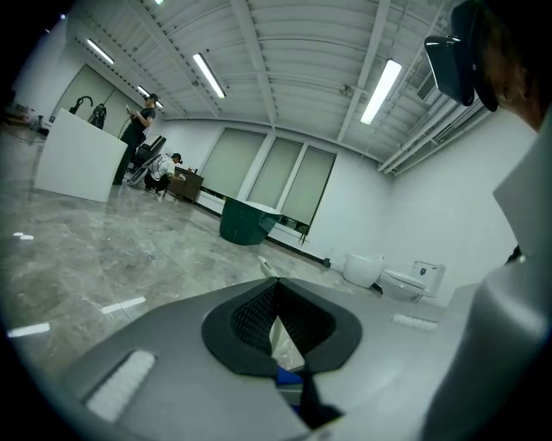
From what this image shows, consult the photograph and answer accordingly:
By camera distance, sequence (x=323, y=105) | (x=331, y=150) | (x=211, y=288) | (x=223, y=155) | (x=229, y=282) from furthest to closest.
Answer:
(x=223, y=155)
(x=331, y=150)
(x=323, y=105)
(x=229, y=282)
(x=211, y=288)

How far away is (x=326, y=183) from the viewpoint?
2.863 metres

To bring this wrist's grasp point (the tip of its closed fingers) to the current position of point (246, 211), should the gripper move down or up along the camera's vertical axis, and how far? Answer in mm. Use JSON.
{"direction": "up", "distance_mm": 127}

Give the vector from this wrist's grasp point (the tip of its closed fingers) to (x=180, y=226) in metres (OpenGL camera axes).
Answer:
(-1.079, -0.039, -1.123)

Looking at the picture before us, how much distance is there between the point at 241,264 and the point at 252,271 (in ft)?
0.390

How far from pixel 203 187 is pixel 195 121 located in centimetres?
277.7

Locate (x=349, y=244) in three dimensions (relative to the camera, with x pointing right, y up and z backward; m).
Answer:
(1.532, -0.569, -2.545)

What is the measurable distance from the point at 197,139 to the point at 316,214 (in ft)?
14.002

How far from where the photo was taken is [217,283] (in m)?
0.664

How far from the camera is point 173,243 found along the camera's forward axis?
2.719 ft

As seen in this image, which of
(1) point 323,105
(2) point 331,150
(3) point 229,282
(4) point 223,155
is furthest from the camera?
(4) point 223,155

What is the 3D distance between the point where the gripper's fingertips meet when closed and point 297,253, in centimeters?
264.3

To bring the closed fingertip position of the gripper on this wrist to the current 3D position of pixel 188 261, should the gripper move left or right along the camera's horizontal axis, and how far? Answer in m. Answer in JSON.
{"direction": "left", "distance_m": 0.590}

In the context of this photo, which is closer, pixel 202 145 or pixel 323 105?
pixel 323 105

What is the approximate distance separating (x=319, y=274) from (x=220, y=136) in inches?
174.16

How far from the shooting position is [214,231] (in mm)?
1677

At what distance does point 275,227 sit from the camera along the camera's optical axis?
2.817 m

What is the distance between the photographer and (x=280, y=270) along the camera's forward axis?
52.45 inches

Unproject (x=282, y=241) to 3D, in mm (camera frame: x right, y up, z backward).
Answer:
(94, -515, -2754)

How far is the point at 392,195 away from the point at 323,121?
7.596ft

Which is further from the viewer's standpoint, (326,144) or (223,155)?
(223,155)

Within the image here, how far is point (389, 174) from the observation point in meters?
2.540

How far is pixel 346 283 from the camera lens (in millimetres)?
1676

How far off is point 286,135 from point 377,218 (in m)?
3.004

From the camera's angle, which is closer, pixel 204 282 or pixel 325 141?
pixel 204 282

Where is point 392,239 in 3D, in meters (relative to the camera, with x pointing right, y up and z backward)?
(2.195, -0.426, -1.992)

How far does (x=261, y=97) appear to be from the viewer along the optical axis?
7.560ft
